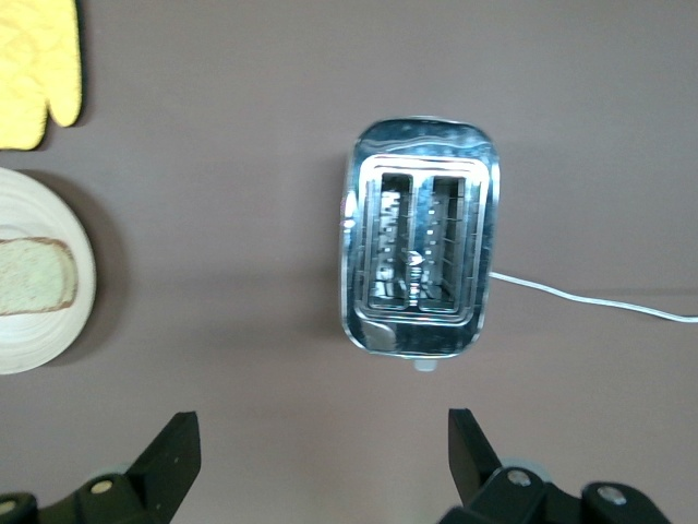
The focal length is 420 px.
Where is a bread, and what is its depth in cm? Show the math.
Pixel: (37, 264)
Endpoints: (38, 237), (38, 312)
Size in pixels = 312 − 237 = 75 px
True size ≈ 11.2 cm
Depth = focal length × true size ÷ size in pixels = 420 × 11.2 ÷ 75 = 62.7 cm
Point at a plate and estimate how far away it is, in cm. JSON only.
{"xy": [33, 212], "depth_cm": 60.3}
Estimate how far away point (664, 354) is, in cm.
60.9
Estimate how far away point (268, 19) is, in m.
0.574
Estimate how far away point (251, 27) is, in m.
0.577
